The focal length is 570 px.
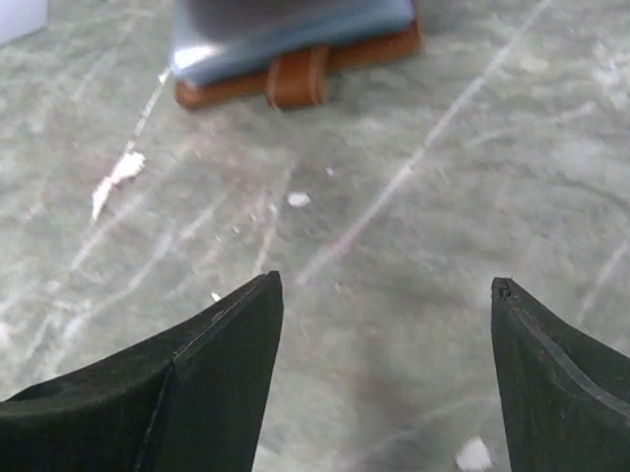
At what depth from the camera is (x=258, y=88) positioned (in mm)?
232

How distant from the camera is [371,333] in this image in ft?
0.62

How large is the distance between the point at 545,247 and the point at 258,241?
0.334 ft

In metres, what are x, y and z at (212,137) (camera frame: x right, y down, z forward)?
(-0.040, -0.040, 0.238)

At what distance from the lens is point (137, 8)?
27.9cm

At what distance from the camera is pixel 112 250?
239 millimetres

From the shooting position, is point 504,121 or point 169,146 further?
point 169,146

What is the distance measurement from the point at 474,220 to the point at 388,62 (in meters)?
0.07

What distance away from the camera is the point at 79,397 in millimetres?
77

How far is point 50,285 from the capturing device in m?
0.24

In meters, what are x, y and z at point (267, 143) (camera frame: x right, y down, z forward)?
(-0.018, -0.036, 0.227)

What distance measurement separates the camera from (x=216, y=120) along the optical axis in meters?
0.24

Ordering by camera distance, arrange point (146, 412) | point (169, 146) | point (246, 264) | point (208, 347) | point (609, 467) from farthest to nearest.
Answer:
point (169, 146), point (246, 264), point (208, 347), point (146, 412), point (609, 467)

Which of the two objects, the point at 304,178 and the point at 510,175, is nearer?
the point at 510,175

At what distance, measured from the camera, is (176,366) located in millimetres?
92

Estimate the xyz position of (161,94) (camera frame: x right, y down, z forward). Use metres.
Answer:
(-0.065, -0.061, 0.256)

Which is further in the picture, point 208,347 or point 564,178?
point 564,178

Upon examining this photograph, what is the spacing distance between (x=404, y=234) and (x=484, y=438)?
0.07m

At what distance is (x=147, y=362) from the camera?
3.70 inches

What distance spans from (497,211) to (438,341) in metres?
0.05

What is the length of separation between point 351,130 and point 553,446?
153 mm

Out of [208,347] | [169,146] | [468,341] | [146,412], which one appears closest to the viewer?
[146,412]

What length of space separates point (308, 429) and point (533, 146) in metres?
0.12
